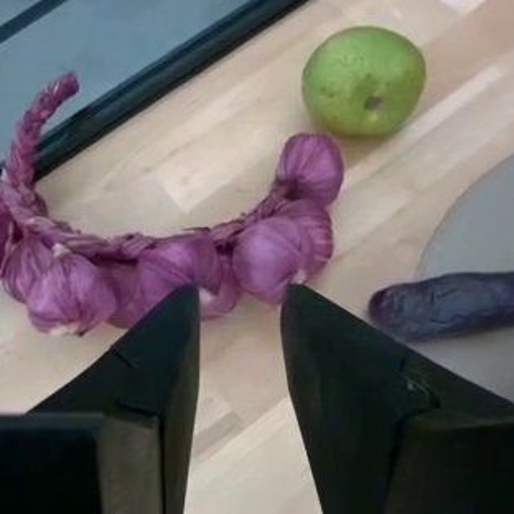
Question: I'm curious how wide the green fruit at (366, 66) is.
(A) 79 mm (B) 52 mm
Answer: A

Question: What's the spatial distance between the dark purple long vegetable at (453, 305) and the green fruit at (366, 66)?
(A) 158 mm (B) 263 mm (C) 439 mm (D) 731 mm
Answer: A

